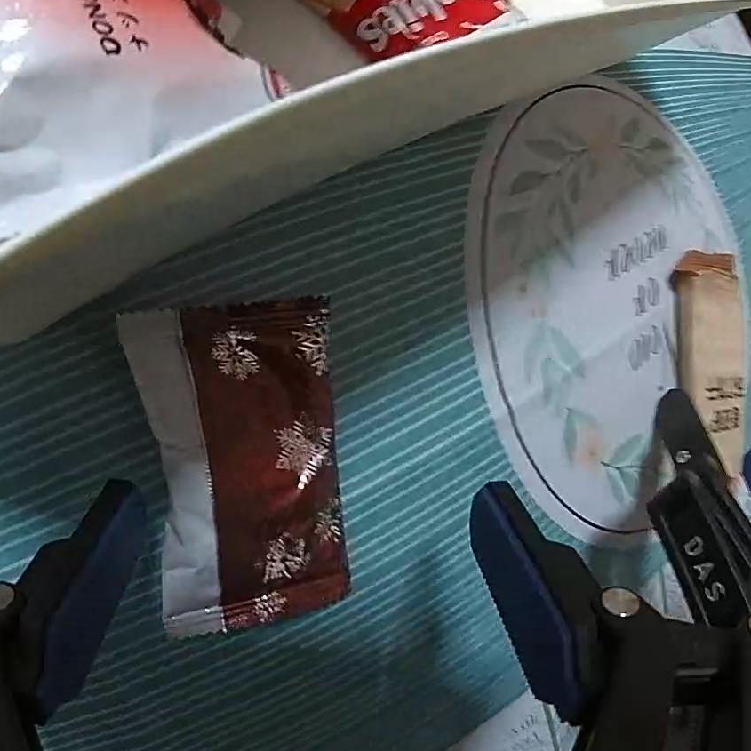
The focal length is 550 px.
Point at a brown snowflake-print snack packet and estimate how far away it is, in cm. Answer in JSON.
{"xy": [257, 463], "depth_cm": 12.4}
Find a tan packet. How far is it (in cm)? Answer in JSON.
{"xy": [710, 343], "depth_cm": 18.3}
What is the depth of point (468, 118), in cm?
16.1
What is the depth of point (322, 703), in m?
0.135
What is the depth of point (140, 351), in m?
0.117
